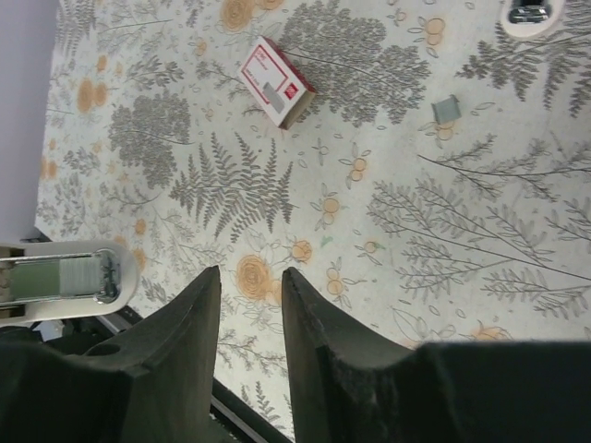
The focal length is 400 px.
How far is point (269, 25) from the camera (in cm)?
33.0
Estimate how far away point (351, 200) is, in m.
0.287
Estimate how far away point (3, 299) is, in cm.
12.6
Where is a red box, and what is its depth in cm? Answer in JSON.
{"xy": [277, 81], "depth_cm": 30.6}
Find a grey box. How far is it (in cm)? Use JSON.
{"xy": [445, 111], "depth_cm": 24.3}
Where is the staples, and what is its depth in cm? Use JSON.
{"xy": [78, 275], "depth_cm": 13.4}
